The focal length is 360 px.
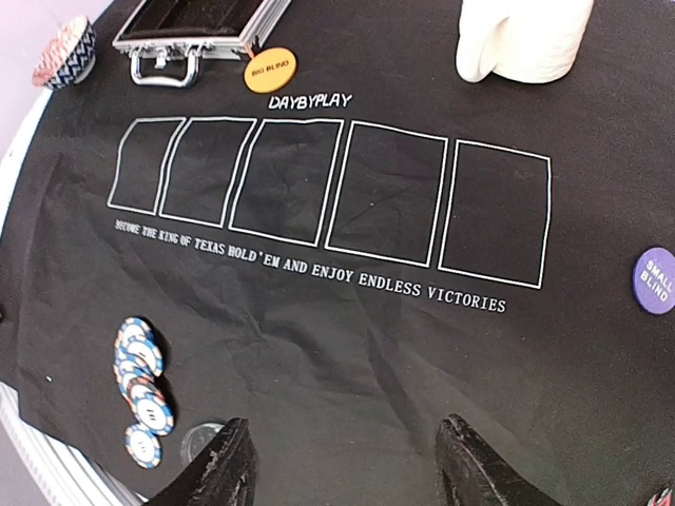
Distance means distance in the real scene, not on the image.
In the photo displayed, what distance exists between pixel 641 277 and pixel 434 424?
0.18 m

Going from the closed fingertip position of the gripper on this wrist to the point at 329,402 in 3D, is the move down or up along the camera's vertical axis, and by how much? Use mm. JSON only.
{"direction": "down", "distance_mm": 47}

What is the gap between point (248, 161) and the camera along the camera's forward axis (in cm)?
26.9

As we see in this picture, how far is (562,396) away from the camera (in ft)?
0.62

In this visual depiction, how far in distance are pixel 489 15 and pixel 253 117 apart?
198 mm

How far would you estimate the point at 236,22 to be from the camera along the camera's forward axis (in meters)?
0.28

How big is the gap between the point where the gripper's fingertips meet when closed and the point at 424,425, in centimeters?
13.8

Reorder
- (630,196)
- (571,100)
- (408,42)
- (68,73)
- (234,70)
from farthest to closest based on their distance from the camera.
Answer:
(68,73) > (234,70) > (408,42) > (571,100) > (630,196)

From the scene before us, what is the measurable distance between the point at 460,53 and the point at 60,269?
420 millimetres

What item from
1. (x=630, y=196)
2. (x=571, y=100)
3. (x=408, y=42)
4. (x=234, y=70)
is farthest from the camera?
(x=234, y=70)

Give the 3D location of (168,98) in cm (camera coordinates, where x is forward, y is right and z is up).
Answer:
(31.0, -17.2, 15.3)

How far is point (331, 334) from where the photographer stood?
0.760ft

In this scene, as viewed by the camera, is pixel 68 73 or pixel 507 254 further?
pixel 68 73

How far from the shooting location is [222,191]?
270mm

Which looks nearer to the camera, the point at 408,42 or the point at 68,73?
the point at 408,42

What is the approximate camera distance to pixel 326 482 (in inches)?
8.34

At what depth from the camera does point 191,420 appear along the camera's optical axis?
24.1 cm

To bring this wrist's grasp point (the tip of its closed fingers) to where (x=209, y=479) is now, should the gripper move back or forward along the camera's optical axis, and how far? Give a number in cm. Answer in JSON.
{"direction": "back", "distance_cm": 3.1}

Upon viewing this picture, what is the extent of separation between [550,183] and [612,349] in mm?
123

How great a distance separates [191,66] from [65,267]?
242 millimetres

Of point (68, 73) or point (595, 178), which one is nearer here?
point (595, 178)

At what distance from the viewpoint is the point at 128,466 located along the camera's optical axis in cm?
24.5

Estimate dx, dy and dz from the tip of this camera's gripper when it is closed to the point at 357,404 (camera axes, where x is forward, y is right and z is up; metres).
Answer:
(0.126, 0.010, -0.047)

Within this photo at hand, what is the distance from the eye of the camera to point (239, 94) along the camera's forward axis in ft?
0.95

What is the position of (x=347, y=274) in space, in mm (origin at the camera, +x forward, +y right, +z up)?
(237, 5, -15)

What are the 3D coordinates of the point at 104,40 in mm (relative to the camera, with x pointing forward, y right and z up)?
(376, -336, 301)

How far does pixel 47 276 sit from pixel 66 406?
0.14 m
